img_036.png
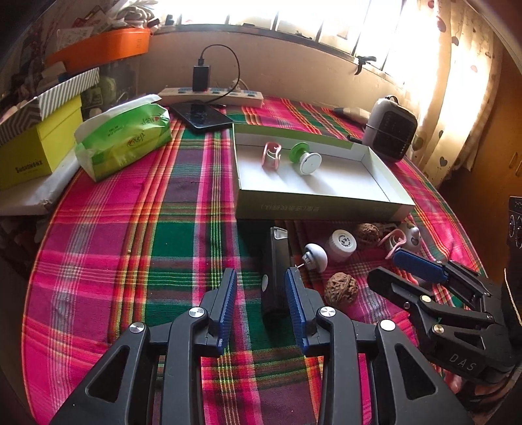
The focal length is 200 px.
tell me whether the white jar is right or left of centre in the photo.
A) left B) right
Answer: B
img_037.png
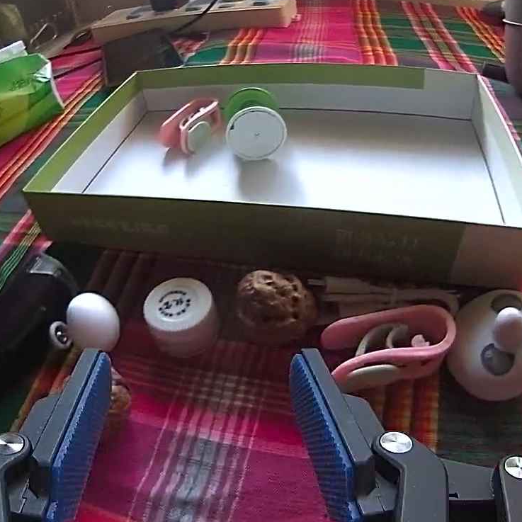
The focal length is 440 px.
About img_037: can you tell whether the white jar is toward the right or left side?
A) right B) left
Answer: B
